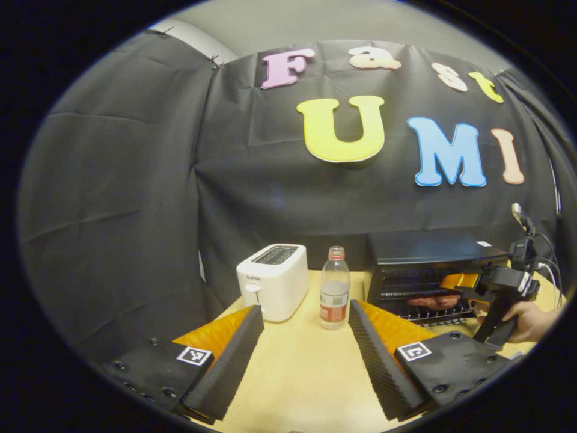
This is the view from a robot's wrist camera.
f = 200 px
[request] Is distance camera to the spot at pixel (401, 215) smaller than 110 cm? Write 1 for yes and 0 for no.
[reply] 1
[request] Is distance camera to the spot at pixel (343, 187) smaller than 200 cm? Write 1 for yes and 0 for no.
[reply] 1
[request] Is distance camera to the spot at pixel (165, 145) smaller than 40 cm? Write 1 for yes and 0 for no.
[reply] 0
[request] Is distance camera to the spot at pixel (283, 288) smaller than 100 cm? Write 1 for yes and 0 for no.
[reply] 1
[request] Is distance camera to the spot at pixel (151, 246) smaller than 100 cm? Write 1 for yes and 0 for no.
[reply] 1
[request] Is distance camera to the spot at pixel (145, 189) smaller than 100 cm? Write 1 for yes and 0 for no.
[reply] 1
